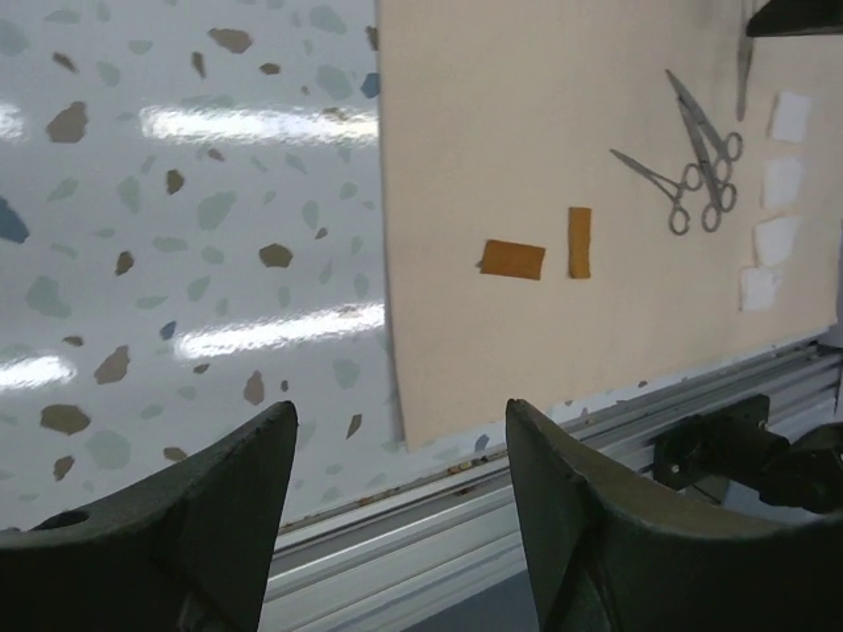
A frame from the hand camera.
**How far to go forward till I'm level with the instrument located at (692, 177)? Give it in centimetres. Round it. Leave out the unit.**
33

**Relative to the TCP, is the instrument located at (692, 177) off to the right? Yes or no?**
Yes

